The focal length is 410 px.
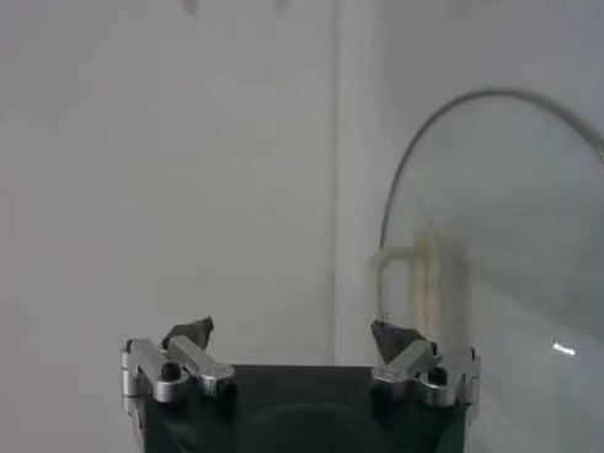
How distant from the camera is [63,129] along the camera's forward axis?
52.1cm

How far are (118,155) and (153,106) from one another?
82 mm

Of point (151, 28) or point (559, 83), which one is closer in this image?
point (559, 83)

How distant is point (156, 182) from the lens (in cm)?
55.1

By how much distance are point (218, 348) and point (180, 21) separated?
0.462 meters

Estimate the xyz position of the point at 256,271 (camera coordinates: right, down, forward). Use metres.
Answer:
(-0.068, 0.066, 0.592)

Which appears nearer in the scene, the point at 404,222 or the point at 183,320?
the point at 404,222

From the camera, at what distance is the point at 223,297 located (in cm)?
58.9

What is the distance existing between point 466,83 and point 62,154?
1.643 feet

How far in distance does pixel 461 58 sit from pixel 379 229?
0.196 meters

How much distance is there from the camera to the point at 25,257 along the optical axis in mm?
535

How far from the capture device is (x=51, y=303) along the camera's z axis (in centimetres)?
54.9

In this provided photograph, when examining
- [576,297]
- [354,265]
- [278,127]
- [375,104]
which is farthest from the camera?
[278,127]

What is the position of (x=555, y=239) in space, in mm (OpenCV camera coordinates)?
(124, 6, 204)

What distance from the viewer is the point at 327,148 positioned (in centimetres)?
58.1

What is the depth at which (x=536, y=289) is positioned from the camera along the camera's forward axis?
0.217 m

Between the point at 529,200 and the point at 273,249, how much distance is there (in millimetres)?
408

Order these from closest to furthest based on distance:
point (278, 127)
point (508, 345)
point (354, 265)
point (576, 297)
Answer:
point (576, 297) → point (508, 345) → point (354, 265) → point (278, 127)

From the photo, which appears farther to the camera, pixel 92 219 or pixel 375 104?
pixel 92 219

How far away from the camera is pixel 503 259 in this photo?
239 millimetres

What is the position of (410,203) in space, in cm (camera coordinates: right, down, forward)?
(9.1, -1.9, 34.9)

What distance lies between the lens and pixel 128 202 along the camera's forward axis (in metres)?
0.548

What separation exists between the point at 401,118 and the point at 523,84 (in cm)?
15.2
